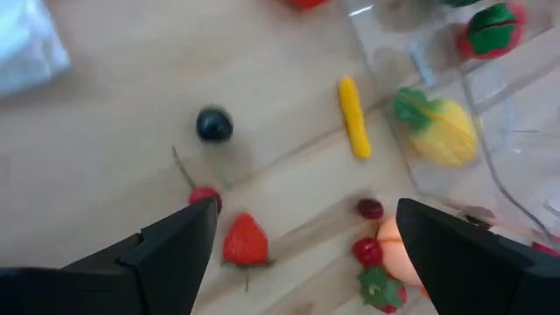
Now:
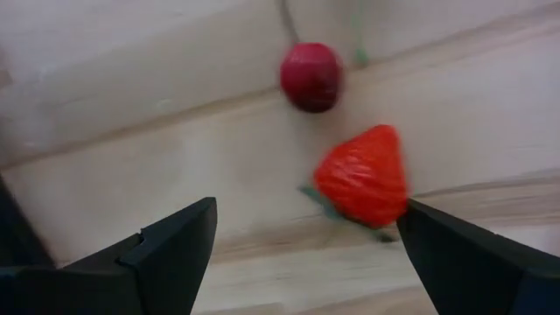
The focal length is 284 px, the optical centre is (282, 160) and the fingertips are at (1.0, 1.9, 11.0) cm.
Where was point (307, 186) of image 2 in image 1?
[222, 259]
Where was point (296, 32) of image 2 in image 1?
[191, 179]
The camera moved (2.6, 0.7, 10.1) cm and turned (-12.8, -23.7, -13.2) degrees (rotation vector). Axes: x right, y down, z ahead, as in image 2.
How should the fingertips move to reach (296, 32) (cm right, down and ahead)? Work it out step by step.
In image 1: (191, 179)
Lens distortion: small
Without the rotation = (191, 179) rotated by (12.8, 23.7, 13.2) degrees = (316, 108)
Parallax in y = 108 - 32 = 76 px
Pixels from centre = 108 - 160 = -52 px
Depth = (focal length * move down - pixels from centre * move ahead) / parallax = (284 * 0.7 - (-52) * 10.1) / 76 = (198.8 - (-525.2)) / 76 = 724 / 76 = 9.5 cm
Right of the camera = (x - centre x) * depth / focal length = (296 - 282) * 9.5 / 284 = 0.5 cm
Down from the camera = (y - centre y) * depth / focal length = (32 - 160) * 9.5 / 284 = -4.3 cm
Offset = (right, down, depth) - fingertips = (0.5, -4.3, 9.5) - (1.0, 1.9, 11.0) = (-0.5, -6.2, -1.5) cm
Between the fingers? no
